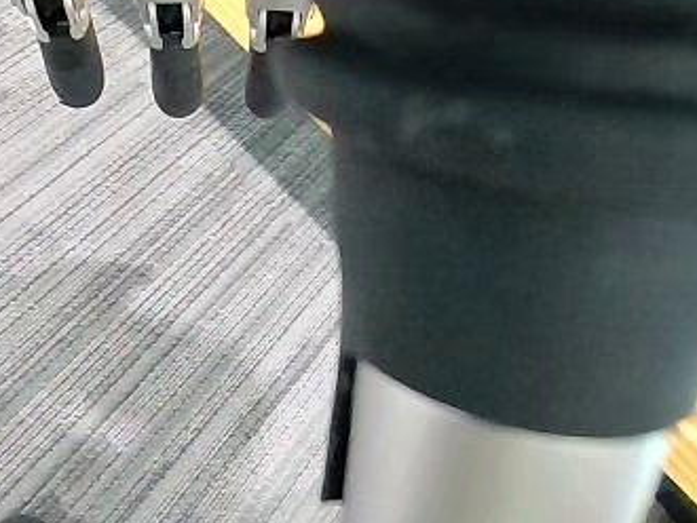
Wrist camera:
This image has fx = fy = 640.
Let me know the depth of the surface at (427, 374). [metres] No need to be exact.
About 0.06 metres.
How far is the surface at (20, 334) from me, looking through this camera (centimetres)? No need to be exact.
Close to 50 centimetres.
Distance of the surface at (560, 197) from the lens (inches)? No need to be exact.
Roughly 2 inches.
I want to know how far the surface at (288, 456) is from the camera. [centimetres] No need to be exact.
I'd estimate 56 centimetres.
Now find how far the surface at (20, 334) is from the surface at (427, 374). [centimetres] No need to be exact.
Estimated: 52 centimetres.
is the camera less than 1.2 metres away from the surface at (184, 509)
yes
